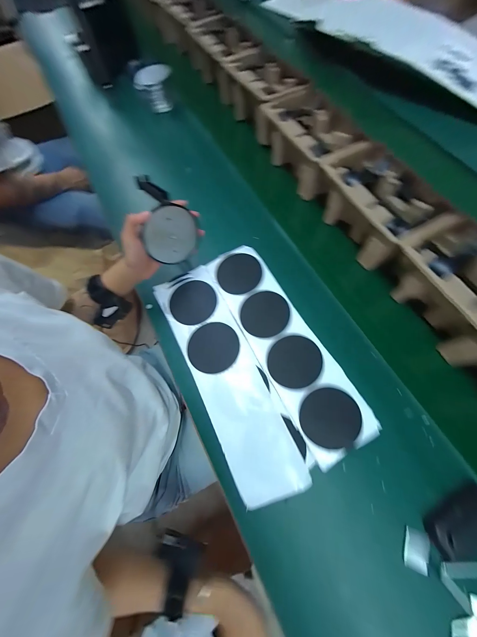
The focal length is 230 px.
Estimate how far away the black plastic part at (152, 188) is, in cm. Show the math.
Opposite edges: (136, 176), (168, 202)
Physical size ≈ 7.0 cm
Size in the image = √((168 - 136)² + (202 - 176)²) = 41 px
Depth = focal length · physical size / size in the image = 230 · 7.0 / 41 = 39.3 cm
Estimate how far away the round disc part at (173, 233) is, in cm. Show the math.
Opposite edges: (171, 202), (171, 265)
Physical size ≈ 10.8 cm
Size in the image = 265 - 202 = 63 px
Depth = focal length · physical size / size in the image = 230 · 10.8 / 63 = 39.4 cm
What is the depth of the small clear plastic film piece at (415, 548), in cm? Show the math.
Opposite edges: (406, 526), (428, 576)
Physical size ≈ 7.5 cm
Size in the image = √((428 - 406)² + (576 - 526)²) = 55 px
Depth = focal length · physical size / size in the image = 230 · 7.5 / 55 = 31.4 cm
